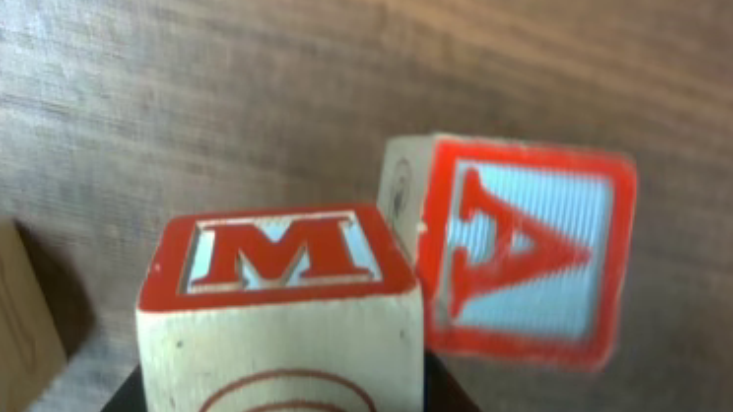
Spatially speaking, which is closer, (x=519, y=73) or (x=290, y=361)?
(x=290, y=361)

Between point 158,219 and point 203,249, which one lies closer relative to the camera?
point 203,249

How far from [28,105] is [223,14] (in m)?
0.039

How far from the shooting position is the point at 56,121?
10.8 cm

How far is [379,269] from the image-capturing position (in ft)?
0.255

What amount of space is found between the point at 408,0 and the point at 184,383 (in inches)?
3.13

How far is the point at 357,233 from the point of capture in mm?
88

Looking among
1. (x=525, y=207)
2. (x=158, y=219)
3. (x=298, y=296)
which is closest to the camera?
(x=298, y=296)

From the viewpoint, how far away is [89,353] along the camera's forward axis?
112mm

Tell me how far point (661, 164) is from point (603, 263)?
4.4 centimetres

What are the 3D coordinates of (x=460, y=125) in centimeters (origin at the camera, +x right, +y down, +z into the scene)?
(1.7, -1.5, 12.0)

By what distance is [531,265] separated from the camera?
92 millimetres

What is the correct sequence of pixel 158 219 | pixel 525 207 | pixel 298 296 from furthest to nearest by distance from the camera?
pixel 158 219, pixel 525 207, pixel 298 296

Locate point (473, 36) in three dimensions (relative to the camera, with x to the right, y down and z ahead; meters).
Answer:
(0.019, -0.031, 0.119)

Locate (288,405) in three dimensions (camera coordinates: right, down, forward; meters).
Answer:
(-0.009, 0.022, 0.072)

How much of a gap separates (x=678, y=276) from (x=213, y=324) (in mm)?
97

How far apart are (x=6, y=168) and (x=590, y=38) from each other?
0.360ft

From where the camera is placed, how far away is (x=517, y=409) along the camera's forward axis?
0.126m

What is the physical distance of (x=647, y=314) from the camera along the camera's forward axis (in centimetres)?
12.9

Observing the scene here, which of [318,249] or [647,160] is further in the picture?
[647,160]

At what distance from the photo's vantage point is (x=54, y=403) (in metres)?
0.112

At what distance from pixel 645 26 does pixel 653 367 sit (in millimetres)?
65

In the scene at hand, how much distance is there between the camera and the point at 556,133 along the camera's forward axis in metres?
0.123
